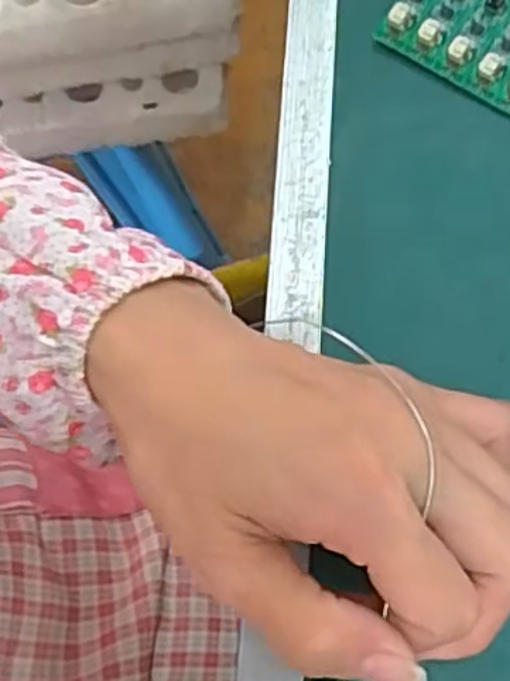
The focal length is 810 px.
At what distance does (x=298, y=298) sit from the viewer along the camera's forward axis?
0.941ft

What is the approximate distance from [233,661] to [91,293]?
238 mm

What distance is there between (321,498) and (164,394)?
5.4 centimetres

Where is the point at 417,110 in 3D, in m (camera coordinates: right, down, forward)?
(0.064, -0.089, 0.308)

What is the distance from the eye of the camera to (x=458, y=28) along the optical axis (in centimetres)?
30.9

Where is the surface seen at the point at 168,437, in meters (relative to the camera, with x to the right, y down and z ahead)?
(-0.021, 0.025, 0.218)

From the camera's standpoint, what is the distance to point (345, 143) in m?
0.309

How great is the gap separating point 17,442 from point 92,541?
6.3cm

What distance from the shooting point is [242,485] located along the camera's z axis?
7.95 inches

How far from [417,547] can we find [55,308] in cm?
12.1

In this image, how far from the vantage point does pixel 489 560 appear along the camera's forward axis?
20.3cm

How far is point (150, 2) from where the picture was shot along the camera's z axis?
0.533 m

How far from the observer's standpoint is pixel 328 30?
323mm

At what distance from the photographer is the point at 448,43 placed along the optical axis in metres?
0.307

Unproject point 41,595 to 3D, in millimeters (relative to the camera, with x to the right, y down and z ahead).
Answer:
(-91, 112, 373)

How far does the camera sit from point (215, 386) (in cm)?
22.0
